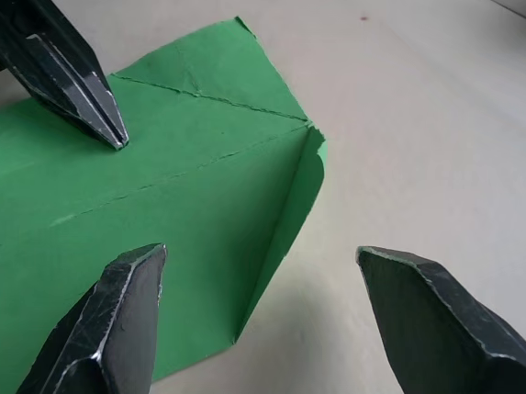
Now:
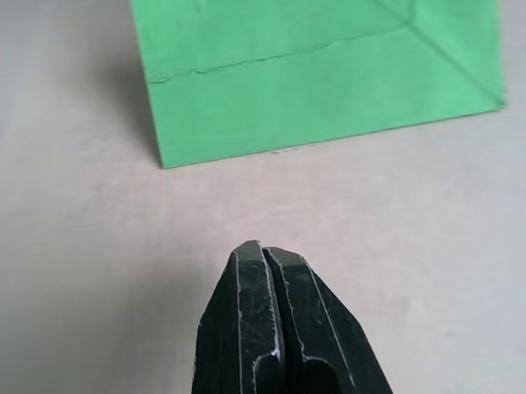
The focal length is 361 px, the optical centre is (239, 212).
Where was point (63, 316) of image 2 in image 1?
out of view
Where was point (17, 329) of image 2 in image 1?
out of view
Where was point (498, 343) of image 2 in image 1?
[345, 304]
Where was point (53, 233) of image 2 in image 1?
out of view
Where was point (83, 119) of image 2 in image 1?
out of view
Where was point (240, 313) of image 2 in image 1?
on the gripper
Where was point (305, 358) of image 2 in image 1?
on the gripper
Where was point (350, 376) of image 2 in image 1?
on the gripper
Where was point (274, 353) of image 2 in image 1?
on the gripper
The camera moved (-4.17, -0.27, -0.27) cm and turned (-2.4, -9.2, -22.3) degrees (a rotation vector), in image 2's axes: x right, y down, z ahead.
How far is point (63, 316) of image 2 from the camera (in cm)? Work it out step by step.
In image 1: out of view, so can't triangulate
Depth by eye: about 11.7 cm
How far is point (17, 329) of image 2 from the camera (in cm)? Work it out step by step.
In image 1: out of view, so can't triangulate
Depth by eye: about 11.5 cm
